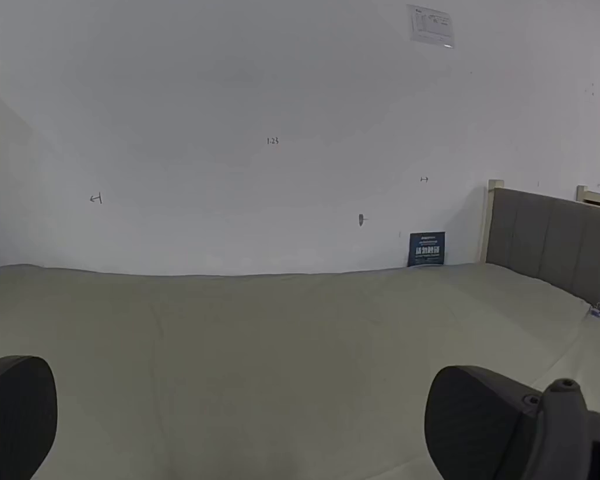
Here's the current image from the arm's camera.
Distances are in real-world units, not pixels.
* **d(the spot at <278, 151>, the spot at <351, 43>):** 50 cm
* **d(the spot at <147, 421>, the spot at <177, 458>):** 9 cm
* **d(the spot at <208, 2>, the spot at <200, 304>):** 102 cm
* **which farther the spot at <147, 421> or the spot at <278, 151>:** The spot at <278, 151>
